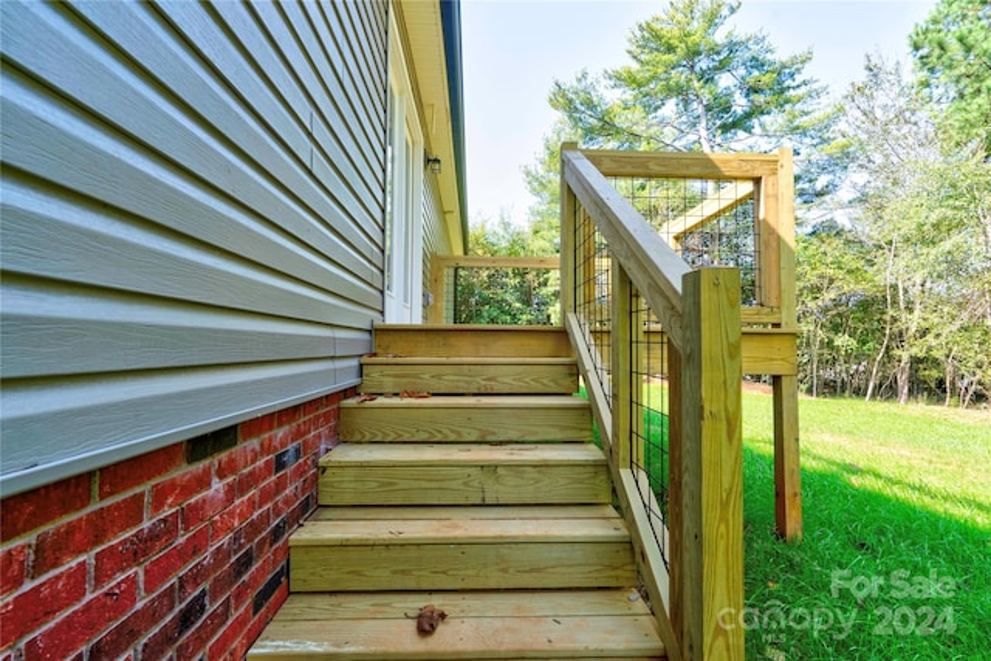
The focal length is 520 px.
the wooden railing post at (787, 381) longest visible dimension ... 2.00 m
the wooden step at (460, 554) longest visible dimension ... 1.26 m
